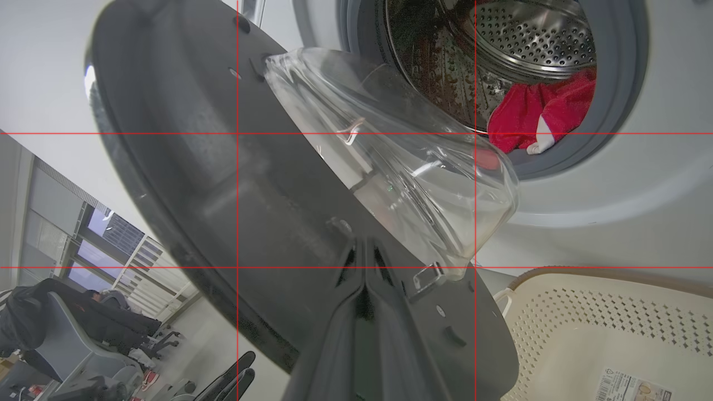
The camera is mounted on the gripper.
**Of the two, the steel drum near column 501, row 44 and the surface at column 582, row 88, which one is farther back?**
steel drum near column 501, row 44

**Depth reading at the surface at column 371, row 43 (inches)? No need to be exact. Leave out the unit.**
15

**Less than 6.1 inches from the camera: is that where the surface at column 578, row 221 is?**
No.

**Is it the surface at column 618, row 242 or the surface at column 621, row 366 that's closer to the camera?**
surface at column 618, row 242

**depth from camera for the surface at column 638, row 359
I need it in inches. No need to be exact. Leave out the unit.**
14

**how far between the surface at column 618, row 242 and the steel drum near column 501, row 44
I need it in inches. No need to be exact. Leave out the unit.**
16

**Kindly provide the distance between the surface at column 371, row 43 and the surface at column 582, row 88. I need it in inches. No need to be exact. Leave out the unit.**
11

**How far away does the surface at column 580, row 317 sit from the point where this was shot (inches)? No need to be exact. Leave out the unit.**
17

